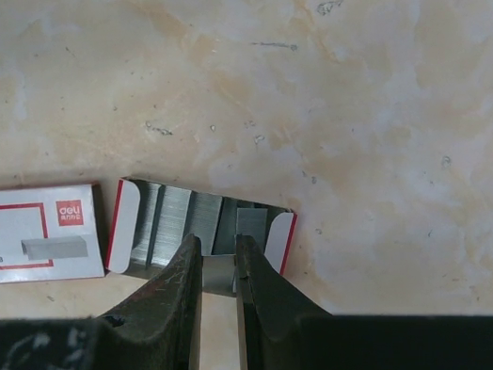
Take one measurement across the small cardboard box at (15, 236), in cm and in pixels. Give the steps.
Physical size ≈ 3.7 cm
Edges: (12, 189), (18, 281)
Size in the image = √((18 − 12)² + (281 − 189)²) = 92 px
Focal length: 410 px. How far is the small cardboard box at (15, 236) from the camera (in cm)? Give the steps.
Distance = focal length × physical size / size in the image = 410 × 3.7 / 92 = 16.5 cm
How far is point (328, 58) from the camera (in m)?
0.160
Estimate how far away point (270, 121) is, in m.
0.164
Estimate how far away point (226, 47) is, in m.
0.159
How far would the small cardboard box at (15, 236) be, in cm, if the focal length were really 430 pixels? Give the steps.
Distance = focal length × physical size / size in the image = 430 × 3.7 / 92 = 17.3 cm
